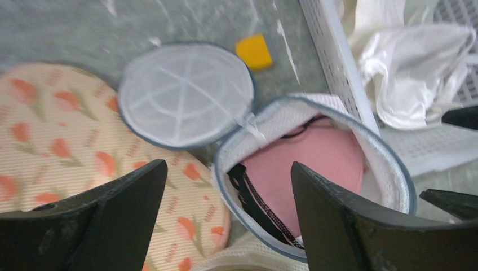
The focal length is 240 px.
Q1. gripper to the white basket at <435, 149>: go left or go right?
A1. Right

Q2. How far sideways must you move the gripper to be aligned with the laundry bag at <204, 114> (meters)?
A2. 0.031 meters left

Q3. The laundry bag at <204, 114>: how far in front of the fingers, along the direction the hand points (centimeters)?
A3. Approx. 10.6 centimeters

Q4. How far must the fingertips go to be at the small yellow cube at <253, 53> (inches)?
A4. Approx. 8.6 inches

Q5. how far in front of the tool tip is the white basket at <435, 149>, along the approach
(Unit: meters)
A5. Approx. 0.079 meters

